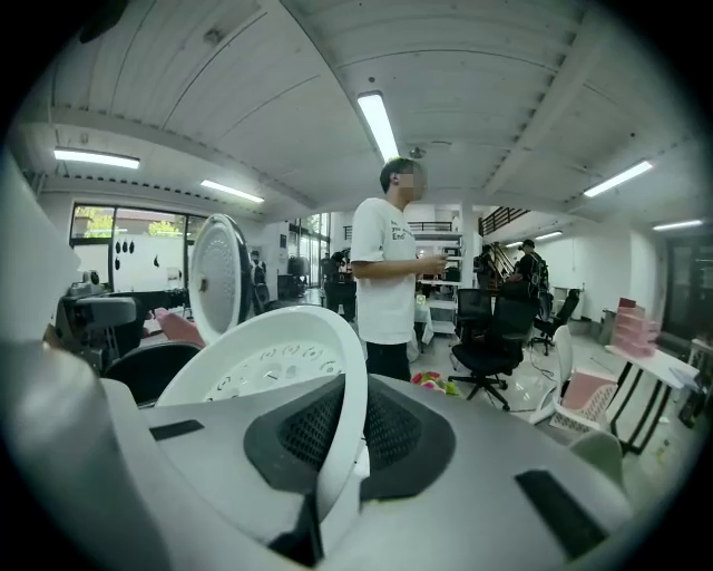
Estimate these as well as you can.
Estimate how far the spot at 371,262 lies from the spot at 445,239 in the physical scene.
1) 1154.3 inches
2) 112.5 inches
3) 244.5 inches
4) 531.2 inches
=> 2
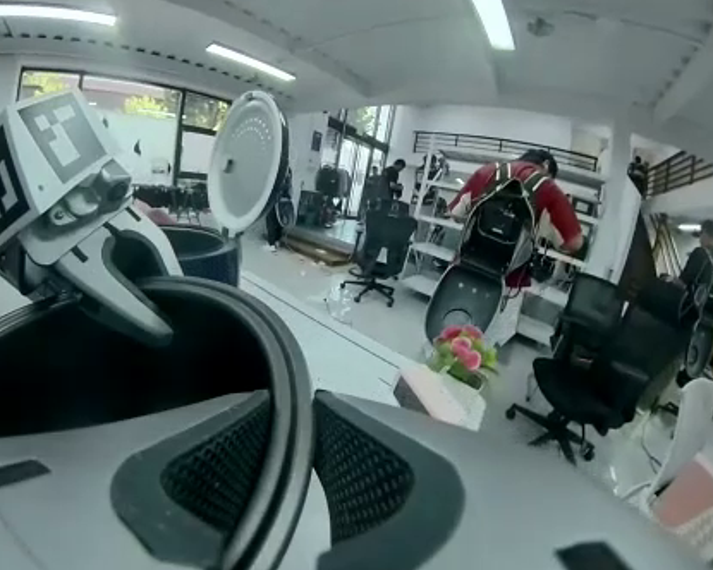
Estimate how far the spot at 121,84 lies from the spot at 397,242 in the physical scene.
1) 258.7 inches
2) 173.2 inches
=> 2
